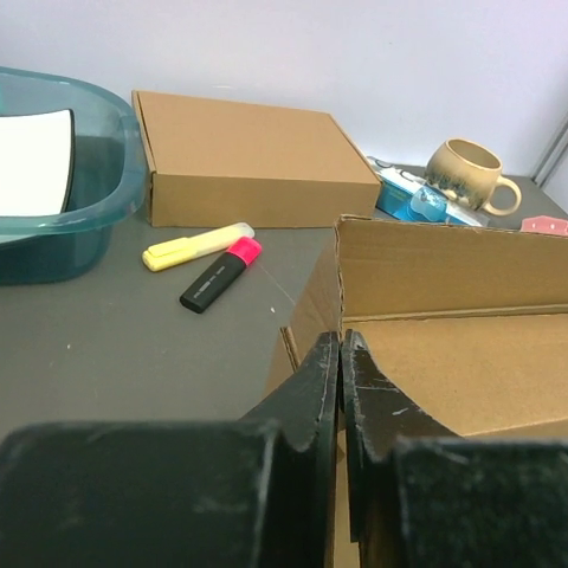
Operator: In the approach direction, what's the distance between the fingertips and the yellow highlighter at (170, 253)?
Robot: approx. 215 millimeters
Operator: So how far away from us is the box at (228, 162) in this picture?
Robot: approx. 485 millimeters
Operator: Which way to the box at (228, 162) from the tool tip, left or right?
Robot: left
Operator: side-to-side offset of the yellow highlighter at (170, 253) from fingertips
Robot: left: 158 millimeters
